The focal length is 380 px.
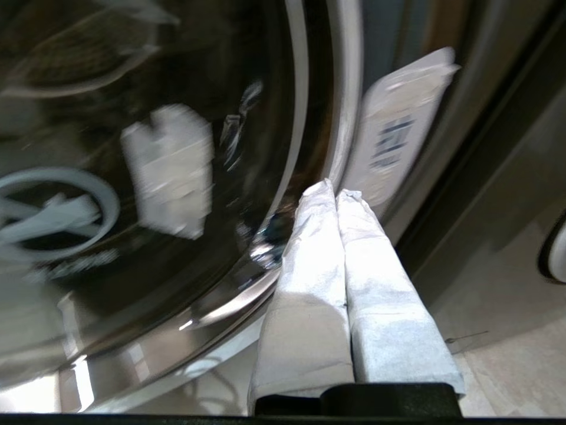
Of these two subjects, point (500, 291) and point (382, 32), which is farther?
point (500, 291)

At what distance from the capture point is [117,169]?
171mm

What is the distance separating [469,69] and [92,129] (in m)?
0.18

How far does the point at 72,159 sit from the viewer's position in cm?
16.0

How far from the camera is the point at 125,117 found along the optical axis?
0.15 metres

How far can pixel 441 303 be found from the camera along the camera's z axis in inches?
18.17

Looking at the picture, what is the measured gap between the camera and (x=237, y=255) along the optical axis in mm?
255

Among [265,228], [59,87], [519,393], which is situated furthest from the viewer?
[519,393]

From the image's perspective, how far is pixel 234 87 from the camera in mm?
166

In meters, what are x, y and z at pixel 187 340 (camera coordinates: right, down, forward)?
(-0.070, 0.094, 0.283)

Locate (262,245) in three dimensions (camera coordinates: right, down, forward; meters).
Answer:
(-0.013, 0.021, 0.245)

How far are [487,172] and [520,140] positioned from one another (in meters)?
0.04

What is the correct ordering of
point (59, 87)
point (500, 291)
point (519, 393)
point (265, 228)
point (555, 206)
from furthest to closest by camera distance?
point (519, 393) → point (500, 291) → point (555, 206) → point (265, 228) → point (59, 87)

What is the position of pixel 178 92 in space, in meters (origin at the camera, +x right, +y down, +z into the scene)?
(-0.042, -0.049, 0.156)

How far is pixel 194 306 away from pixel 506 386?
73.5 centimetres

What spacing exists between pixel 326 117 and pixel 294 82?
2.3 centimetres

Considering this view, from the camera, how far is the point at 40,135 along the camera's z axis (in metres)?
0.15

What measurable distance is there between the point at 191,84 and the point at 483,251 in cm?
33.9

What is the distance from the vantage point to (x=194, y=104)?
16.2cm

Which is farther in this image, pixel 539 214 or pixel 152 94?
pixel 539 214

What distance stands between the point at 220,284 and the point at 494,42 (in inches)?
8.36

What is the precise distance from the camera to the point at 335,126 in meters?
0.19
